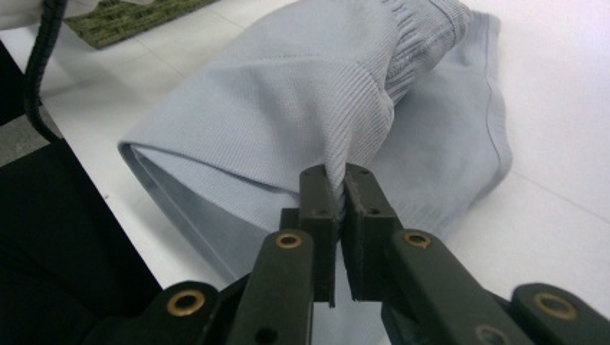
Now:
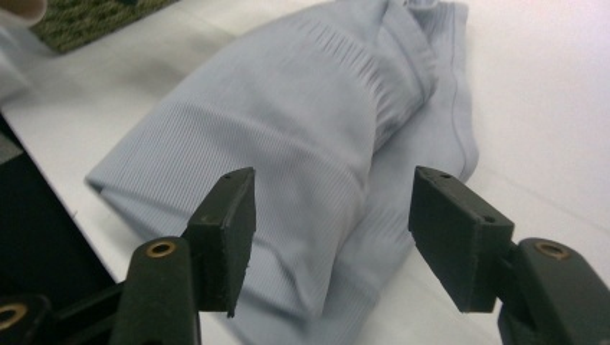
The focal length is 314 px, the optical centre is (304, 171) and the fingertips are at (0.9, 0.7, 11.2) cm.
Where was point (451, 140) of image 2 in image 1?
[485, 143]
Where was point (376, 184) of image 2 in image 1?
[406, 181]
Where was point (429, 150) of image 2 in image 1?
[463, 152]
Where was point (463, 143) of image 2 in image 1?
[498, 147]
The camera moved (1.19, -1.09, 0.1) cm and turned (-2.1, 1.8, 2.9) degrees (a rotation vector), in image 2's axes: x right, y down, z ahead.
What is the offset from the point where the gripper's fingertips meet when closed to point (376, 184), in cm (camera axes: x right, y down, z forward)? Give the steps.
Match in image 1: (406, 181)
Lens distortion: small
Without the rotation = (406, 181) rotated by (2.1, -1.8, -2.9) degrees = (395, 165)
Parallax in x = 395 − 376 = 19 px
Pixels from centre = 395 − 304 = 91 px
Depth = (focal length × move right − pixels from centre × move ahead) ÷ parallax = (314 × 1.19 − 91 × 0.1) ÷ 19 = (373.66 − 9.1) ÷ 19 = 364.56 ÷ 19 = 19.2 cm
Right of the camera = (x − centre x) × depth ÷ focal length = (376 − 304) × 19.2 ÷ 314 = 4.4 cm
Down from the camera = (y − centre y) × depth ÷ focal length = (184 − 171) × 19.2 ÷ 314 = 0.8 cm
From the fingertips = (right, down, depth) − fingertips = (4.4, 0.8, 19.2) − (0.9, 0.7, 11.2) = (3.5, 0.1, 8.0) cm
Would the fingertips close on that exact spot? no
